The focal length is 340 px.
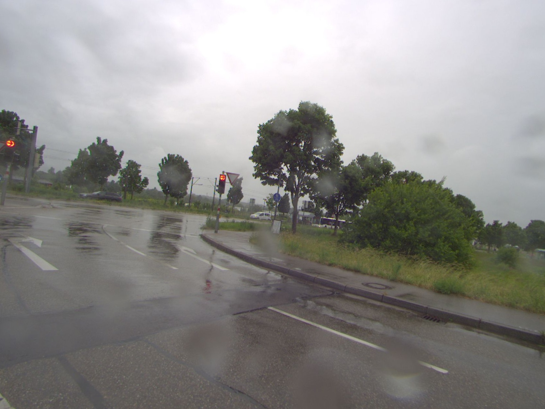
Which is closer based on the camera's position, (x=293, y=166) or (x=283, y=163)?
(x=293, y=166)

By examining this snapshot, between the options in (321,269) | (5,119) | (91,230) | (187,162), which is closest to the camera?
(321,269)

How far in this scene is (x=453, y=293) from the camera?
8.42 meters

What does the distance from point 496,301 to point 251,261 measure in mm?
7076

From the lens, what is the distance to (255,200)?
70.9 meters

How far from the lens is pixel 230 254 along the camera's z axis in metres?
12.1

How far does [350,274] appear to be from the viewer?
33.7 ft

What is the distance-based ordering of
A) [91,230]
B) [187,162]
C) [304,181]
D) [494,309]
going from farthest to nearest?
[187,162] > [304,181] > [91,230] > [494,309]

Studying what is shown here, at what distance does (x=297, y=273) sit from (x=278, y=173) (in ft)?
61.4

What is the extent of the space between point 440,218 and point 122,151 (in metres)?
47.5

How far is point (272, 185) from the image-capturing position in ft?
93.2

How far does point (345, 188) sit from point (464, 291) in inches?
911

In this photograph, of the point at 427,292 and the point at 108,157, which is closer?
the point at 427,292

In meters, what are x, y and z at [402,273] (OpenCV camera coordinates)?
(4.20, 2.14, 10.51)

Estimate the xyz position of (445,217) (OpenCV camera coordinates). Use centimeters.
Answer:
(1040, 75, 1954)

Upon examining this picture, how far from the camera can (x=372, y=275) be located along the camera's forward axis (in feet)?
32.8

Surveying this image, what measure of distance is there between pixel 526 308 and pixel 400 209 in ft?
39.4

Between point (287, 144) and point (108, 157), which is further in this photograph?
point (108, 157)

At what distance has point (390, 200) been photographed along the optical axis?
20.5 metres

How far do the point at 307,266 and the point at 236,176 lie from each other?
449 inches

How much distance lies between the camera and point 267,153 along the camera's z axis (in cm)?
2441

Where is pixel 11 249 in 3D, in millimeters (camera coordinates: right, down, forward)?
(-5744, 965, 7781)

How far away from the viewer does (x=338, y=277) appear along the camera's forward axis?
925cm
